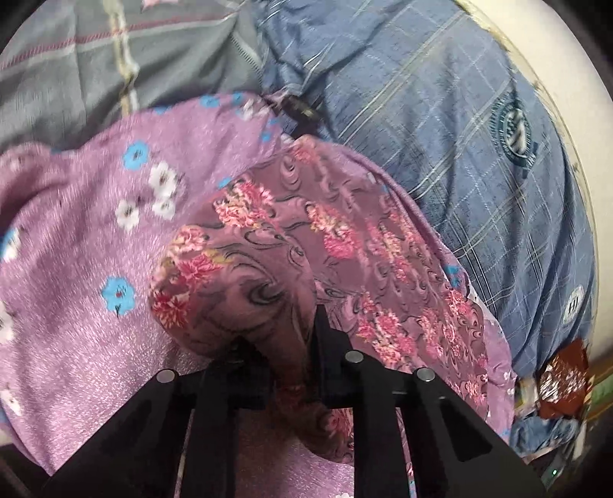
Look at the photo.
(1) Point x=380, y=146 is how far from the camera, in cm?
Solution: 32.2 cm.
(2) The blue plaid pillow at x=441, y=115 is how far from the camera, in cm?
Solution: 27.5 cm.
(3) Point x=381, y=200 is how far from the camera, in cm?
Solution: 26.4 cm.
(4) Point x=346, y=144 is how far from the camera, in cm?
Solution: 34.0 cm.
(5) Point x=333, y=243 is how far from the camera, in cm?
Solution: 18.1 cm.
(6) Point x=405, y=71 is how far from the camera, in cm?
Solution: 26.3 cm.
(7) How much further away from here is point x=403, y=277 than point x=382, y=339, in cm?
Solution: 6.4 cm.
